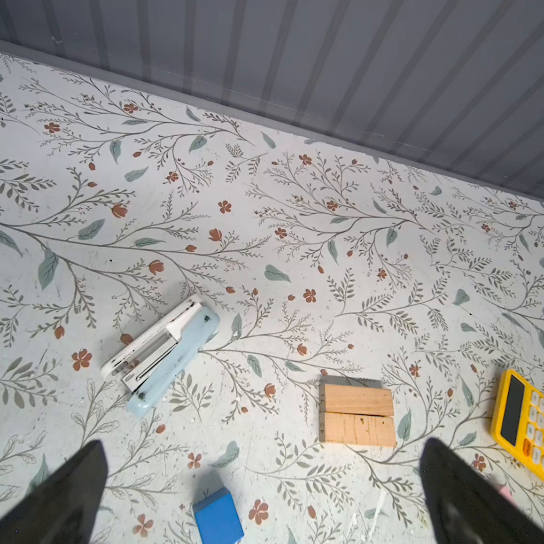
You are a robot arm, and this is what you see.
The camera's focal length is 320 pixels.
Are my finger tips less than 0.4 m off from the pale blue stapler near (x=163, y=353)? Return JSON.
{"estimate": true}
